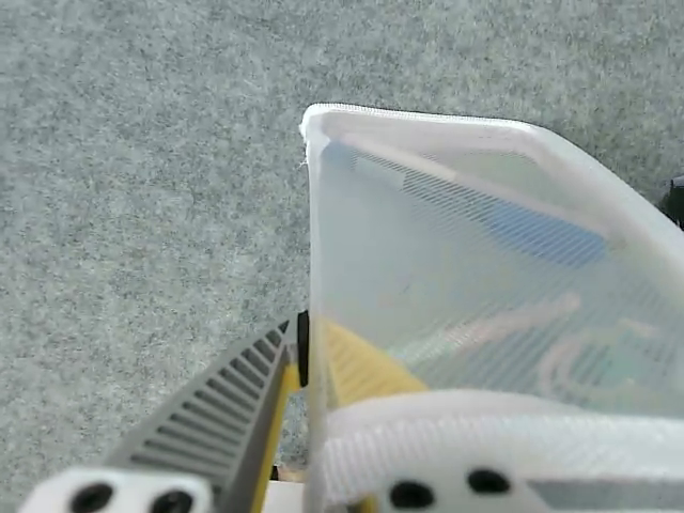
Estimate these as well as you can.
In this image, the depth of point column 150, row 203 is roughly 11.1 inches.
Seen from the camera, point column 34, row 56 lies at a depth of 11.1 inches.
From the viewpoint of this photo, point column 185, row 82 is 11.1 inches away.
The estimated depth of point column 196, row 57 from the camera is 11.1 inches.
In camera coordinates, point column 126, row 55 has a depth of 11.2 inches.
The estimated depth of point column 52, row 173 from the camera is 11.1 inches.
